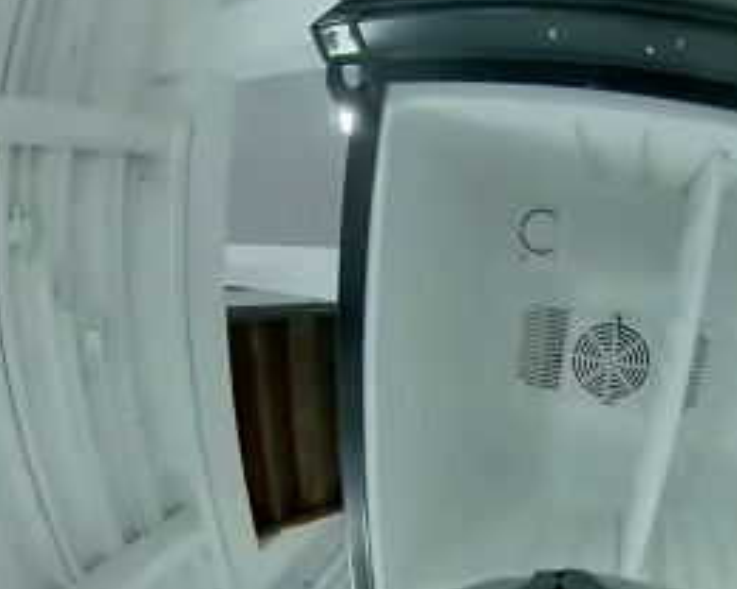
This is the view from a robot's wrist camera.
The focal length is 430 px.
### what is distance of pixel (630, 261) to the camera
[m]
0.356 m.

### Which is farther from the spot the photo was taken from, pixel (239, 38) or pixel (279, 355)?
Pixel (279, 355).

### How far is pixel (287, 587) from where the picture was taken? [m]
2.274 m.

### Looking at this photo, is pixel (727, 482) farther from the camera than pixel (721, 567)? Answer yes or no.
Yes.

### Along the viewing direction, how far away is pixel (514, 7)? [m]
0.173 m.

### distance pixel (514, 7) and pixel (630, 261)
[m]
0.279 m.

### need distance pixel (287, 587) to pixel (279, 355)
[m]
1.338 m.

